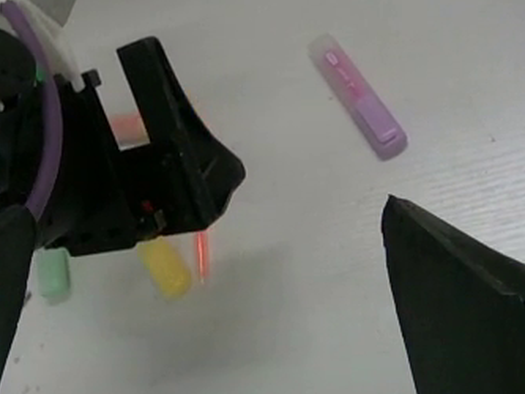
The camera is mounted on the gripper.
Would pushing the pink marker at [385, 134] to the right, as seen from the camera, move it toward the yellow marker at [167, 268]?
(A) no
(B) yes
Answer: (A) no
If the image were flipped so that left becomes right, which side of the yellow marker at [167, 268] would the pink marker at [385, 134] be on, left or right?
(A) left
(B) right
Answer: (A) left
